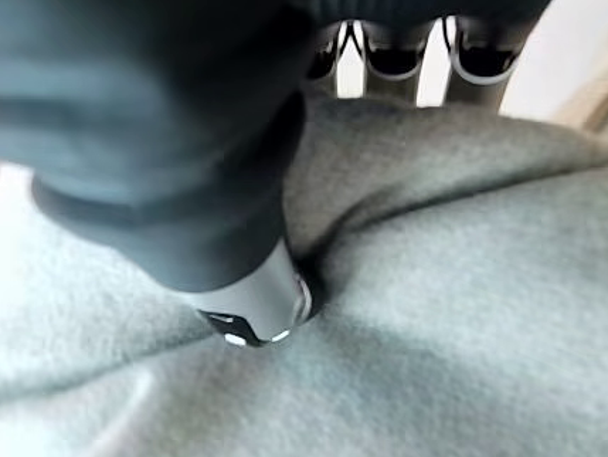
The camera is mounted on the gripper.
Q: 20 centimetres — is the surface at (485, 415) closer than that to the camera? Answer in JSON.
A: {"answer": true}
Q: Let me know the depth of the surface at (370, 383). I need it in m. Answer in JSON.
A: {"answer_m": 0.104}
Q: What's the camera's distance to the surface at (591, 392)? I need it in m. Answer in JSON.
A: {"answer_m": 0.091}
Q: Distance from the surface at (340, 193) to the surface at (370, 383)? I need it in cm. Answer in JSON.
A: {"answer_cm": 4.6}
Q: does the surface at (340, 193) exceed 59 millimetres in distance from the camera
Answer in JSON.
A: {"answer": true}
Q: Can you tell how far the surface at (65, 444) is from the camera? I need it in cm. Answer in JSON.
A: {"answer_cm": 10.3}
